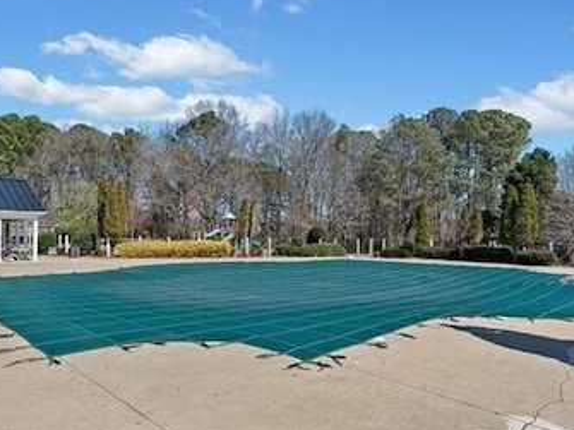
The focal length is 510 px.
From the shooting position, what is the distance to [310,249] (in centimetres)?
3226

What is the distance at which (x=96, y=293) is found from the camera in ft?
40.3

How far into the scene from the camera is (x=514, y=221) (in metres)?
29.2

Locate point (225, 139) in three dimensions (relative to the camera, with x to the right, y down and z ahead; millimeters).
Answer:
(-4111, -4956, 34876)

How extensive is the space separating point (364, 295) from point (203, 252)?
17.5 meters

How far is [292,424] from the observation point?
12.0 feet

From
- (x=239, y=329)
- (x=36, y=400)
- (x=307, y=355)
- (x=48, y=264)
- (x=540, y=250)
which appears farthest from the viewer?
(x=540, y=250)

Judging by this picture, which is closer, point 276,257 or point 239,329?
point 239,329

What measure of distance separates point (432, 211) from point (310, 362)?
3309 cm

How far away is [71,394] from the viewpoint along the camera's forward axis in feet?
14.0

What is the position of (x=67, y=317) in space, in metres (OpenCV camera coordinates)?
(-3.61, 1.70, 8.36)

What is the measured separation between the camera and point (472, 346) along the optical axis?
255 inches

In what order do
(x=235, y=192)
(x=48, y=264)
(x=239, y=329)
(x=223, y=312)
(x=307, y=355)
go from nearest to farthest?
(x=307, y=355) < (x=239, y=329) < (x=223, y=312) < (x=48, y=264) < (x=235, y=192)

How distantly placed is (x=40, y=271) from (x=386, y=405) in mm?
17105

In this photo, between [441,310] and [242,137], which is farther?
[242,137]

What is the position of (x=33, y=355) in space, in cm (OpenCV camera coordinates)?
(-284, 158, 566)

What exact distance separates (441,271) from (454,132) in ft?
70.8

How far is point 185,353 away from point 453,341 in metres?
3.53

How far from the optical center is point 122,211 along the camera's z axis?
2895 centimetres

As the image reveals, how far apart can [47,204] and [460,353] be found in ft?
116

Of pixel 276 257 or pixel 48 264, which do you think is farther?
pixel 276 257

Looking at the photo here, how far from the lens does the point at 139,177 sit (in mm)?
34957

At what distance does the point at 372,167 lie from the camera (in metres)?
37.2
